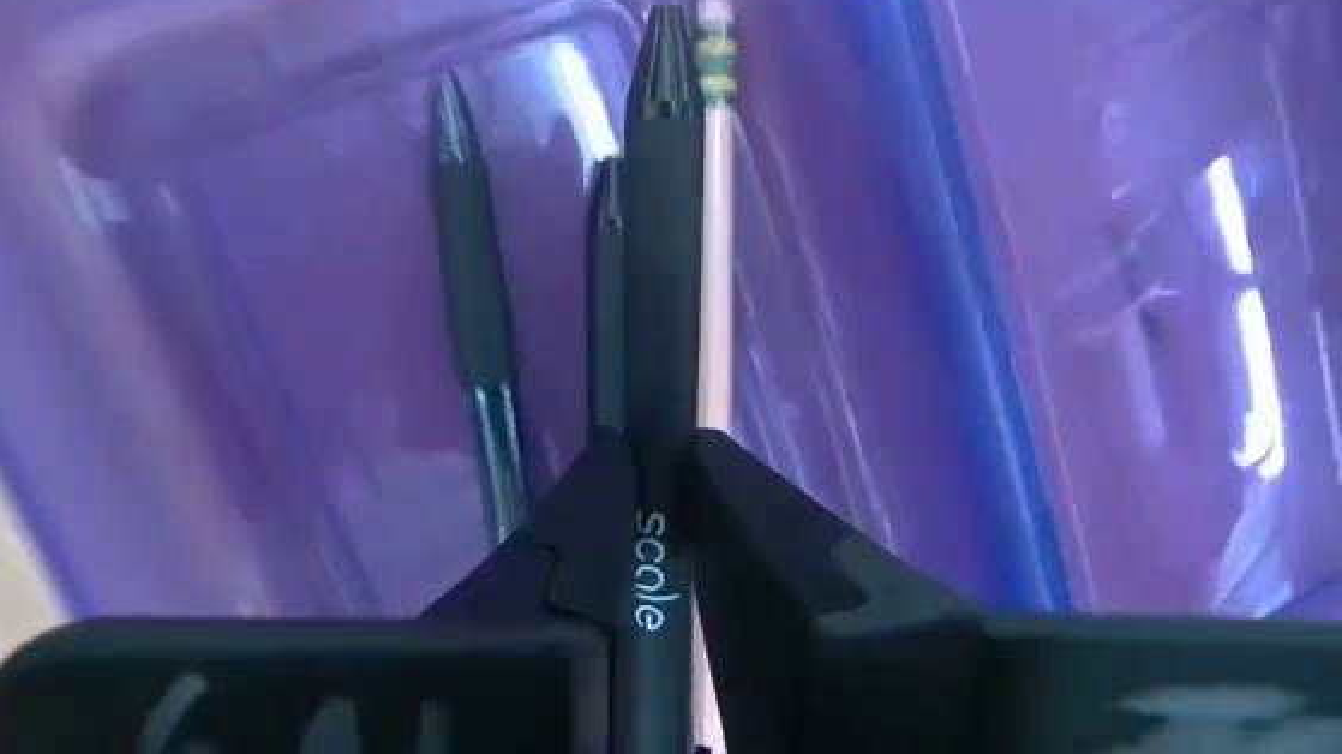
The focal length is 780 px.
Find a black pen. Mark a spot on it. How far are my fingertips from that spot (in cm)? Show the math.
Where the fingertips would meet: pixel (651, 460), depth ≈ 10.9 cm
Black pen: pixel (459, 174), depth ≈ 13.7 cm
Ahead = object depth - fingertip depth = 13.7 - 10.9 = 2.8 cm
Right of the fingertips ≈ -3.1 cm
Down from the fingertips ≈ -4.6 cm
Straight-line distance = √(ahead² + right² + down²) = √(2.8² + (-3.1)² + (-4.6)²) = 6.2 cm
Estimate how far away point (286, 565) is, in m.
0.148
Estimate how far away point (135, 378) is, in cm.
13.9
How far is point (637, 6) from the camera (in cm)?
14.1
